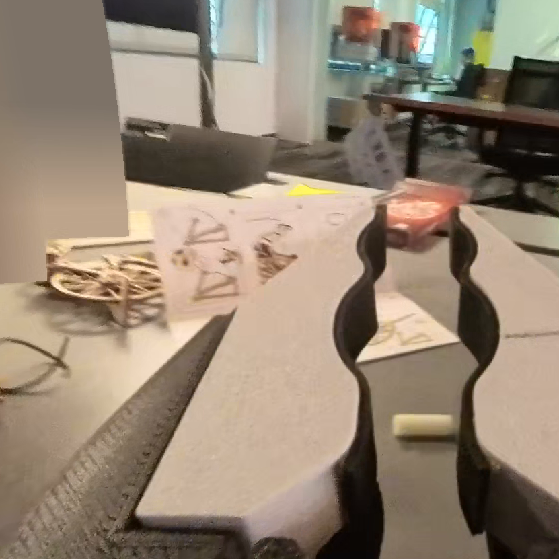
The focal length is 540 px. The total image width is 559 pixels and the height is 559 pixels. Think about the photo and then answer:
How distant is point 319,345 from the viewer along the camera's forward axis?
90mm

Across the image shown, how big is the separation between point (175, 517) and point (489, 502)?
0.128ft

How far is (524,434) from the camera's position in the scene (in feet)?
0.225

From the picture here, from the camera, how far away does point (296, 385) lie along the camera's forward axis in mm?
84

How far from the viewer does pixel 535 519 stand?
6.2 centimetres

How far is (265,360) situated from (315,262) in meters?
0.029

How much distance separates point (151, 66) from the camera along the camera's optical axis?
4.467 m

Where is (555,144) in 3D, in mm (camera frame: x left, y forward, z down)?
(-1567, 2801, -770)

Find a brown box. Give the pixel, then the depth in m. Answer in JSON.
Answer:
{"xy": [420, 215], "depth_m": 0.566}

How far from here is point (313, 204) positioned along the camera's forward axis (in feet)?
1.399

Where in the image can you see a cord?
(33,382)

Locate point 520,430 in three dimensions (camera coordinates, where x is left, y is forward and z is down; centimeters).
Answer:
(-3.3, 6.9, 2.1)

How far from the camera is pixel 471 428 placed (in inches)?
2.83

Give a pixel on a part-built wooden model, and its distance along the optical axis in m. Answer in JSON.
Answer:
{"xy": [102, 284], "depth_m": 0.389}

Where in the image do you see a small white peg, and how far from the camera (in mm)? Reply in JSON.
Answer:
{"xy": [422, 428], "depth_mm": 251}

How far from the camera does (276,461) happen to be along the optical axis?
0.074m
